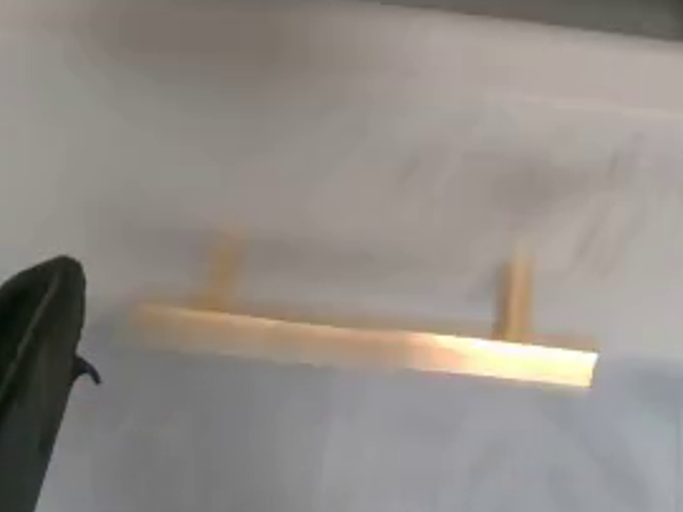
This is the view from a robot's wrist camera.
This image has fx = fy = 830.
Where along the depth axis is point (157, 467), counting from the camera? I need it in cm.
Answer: 63.6 cm.
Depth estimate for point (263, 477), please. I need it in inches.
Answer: 25.1 in.
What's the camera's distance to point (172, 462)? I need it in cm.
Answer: 63.7 cm.
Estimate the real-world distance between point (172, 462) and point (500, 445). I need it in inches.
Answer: 10.1 in.
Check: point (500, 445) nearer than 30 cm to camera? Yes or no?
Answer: No.
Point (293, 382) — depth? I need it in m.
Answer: 0.649 m.
